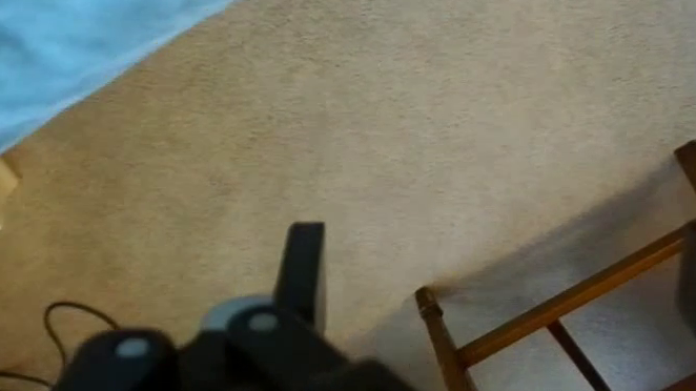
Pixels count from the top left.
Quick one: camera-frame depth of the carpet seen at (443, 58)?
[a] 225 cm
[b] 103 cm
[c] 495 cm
b
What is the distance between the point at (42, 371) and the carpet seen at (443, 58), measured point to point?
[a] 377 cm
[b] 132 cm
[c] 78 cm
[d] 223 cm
c
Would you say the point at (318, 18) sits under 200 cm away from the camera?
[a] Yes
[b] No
a
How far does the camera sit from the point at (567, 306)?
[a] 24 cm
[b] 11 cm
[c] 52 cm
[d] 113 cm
d
